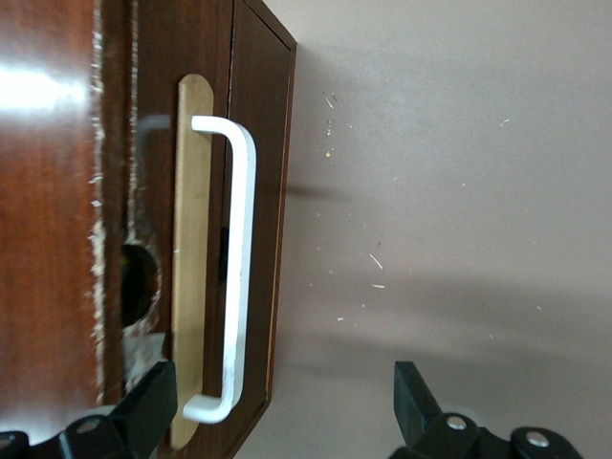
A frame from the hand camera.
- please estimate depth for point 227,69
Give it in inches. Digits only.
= 8.4
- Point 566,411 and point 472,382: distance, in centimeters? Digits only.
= 7.2
